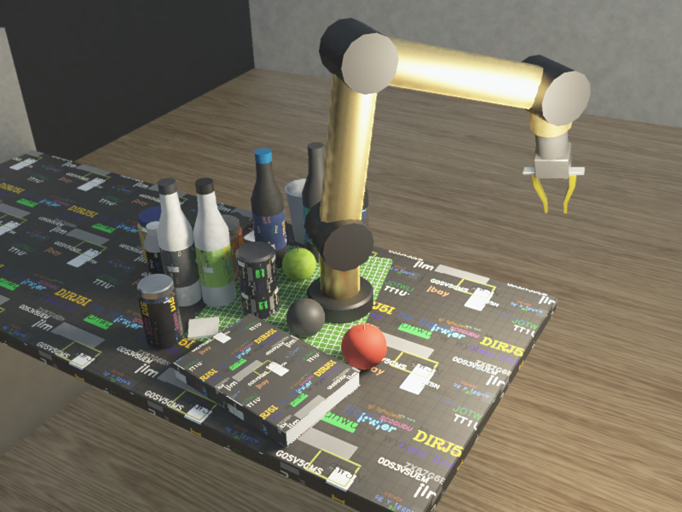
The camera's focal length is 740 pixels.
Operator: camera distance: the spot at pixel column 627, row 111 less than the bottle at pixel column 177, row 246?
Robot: No.
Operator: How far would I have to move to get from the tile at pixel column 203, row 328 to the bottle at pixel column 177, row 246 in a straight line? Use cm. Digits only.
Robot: 15
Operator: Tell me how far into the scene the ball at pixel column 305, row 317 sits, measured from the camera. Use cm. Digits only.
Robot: 120
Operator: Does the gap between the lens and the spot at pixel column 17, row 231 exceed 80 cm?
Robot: Yes.
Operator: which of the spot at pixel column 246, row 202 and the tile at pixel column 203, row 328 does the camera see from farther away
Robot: spot at pixel column 246, row 202
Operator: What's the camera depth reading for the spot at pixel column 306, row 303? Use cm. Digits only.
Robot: 121
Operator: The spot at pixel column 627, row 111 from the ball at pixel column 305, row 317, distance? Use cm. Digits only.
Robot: 351
